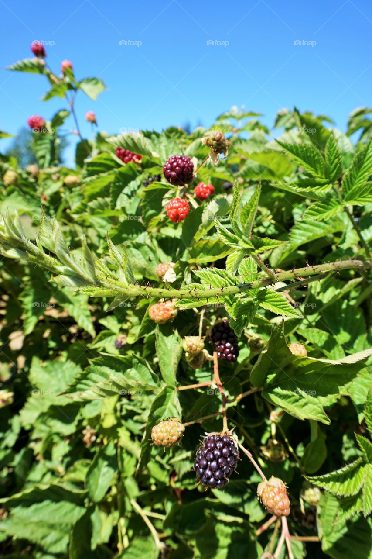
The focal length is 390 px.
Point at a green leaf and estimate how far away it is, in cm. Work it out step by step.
Pixel: (113, 377)
Opposite edges: (63, 392), (151, 371)
Size in pixels = sqrt((151 - 63)^2 + (392 - 371)^2) = 90 px
Physical size: about 5.2 cm
Distance = focal length * physical size / size in pixels = 390 * 5.2 / 90 = 22.5 cm
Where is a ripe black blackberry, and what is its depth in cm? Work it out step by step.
Pixel: (216, 460)
Opposite edges: (208, 487), (225, 433)
Size in pixels = sqrt((225 - 208)^2 + (487 - 433)^2) = 57 px
Physical size: about 2.7 cm
Distance = focal length * physical size / size in pixels = 390 * 2.7 / 57 = 18.5 cm
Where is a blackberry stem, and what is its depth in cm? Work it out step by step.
Pixel: (252, 461)
Opposite edges: (238, 441), (266, 481)
Size in pixels = sqrt((266 - 238)^2 + (481 - 441)^2) = 49 px
Physical size: about 2.3 cm
Distance = focal length * physical size / size in pixels = 390 * 2.3 / 49 = 18.3 cm
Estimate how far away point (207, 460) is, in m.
0.185
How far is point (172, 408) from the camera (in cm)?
20.9
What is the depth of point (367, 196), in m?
0.209
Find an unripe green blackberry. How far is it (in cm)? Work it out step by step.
Pixel: (274, 496)
Opposite edges: (266, 480), (284, 516)
Size in pixels = sqrt((284 - 266)^2 + (516 - 480)^2) = 40 px
Physical size: about 1.9 cm
Distance = focal length * physical size / size in pixels = 390 * 1.9 / 40 = 18.5 cm
